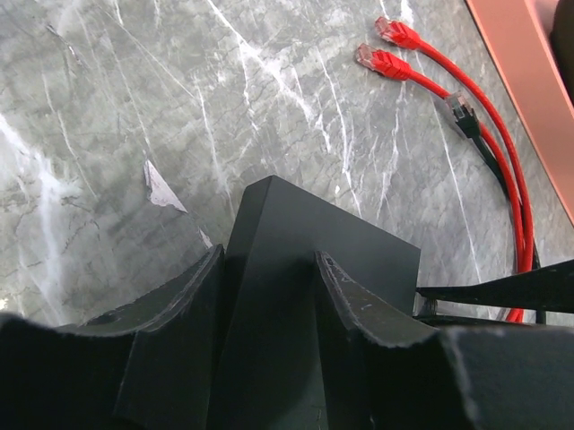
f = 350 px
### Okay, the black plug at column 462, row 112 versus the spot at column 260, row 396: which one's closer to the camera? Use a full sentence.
Between the black plug at column 462, row 112 and the spot at column 260, row 396, the lens is nearest to the spot at column 260, row 396.

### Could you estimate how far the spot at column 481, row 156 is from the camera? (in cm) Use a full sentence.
The spot at column 481, row 156 is at a depth of 29.0 centimeters.

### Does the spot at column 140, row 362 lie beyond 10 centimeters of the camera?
no

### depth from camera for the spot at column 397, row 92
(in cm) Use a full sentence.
In this image, the depth of the spot at column 397, row 92 is roughly 24.2 centimeters.

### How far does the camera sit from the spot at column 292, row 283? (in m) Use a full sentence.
From where the picture was taken, the spot at column 292, row 283 is about 0.143 meters away.

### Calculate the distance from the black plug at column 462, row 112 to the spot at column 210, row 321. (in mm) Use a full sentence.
The 3D distance between the black plug at column 462, row 112 and the spot at column 210, row 321 comes to 249 millimeters.

